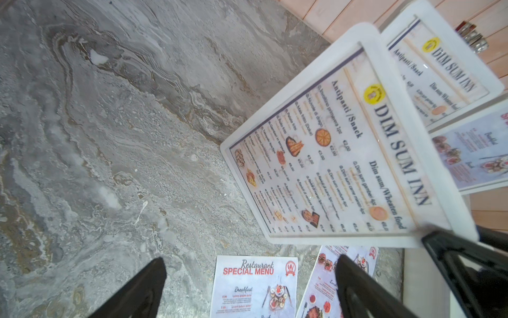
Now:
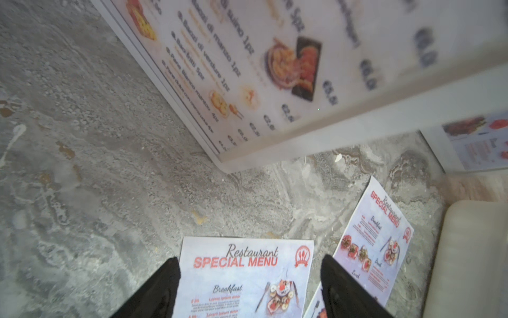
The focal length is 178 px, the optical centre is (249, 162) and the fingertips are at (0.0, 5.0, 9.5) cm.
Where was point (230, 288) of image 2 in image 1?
[244, 289]
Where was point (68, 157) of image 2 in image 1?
[163, 214]
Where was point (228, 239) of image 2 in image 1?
[242, 257]
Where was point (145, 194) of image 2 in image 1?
[197, 231]
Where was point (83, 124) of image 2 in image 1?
[170, 197]
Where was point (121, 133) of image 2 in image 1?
[186, 200]
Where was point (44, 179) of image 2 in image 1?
[153, 226]
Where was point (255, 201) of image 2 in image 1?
[256, 232]
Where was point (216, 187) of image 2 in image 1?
[233, 225]
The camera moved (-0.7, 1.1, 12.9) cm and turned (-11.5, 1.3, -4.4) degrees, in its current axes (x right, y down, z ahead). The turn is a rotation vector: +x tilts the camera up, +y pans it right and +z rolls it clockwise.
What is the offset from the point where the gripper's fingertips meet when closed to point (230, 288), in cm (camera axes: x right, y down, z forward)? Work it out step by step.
Match in image 1: (244, 289)
Lens distortion: small, but non-square pixels can throw off triangulation
Depth by eye ≈ 16.0 cm
Right of the camera ≈ -1.8 cm
Down from the camera ≈ 10.6 cm
From the fingertips = (right, down, depth) - fingertips = (-1.8, 10.6, 16.0) - (0.0, 5.0, 9.5) = (-1.8, 5.6, 6.5) cm
Would closing now pinch that exact spot? no
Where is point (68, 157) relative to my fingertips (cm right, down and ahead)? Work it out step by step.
Match in image 1: (163, 214)
Lens distortion: small
Without the rotation = (163, 214) rotated by (11.5, -1.3, 4.4) degrees = (159, 171)
Parallax in x = 159 - 68 = 91 px
Pixels from centre = 159 - 249 = -90 px
Depth = (focal length · move right - pixels from centre · move ahead) / parallax = (178 · (-0.7) - (-90) · 12.9) / 91 = (-124.6 - (-1161)) / 91 = 1036.4 / 91 = 11.4 cm
Right of the camera = (x - centre x) · depth / focal length = (68 - 249) · 11.4 / 178 = -11.6 cm
Down from the camera = (y - centre y) · depth / focal length = (157 - 162) · 11.4 / 178 = -0.3 cm
From the fingertips = (right, down, depth) - fingertips = (-11.6, -0.3, 11.4) - (0.0, 5.0, 9.5) = (-11.6, -5.3, 1.9) cm
Would closing now pinch that exact spot? no
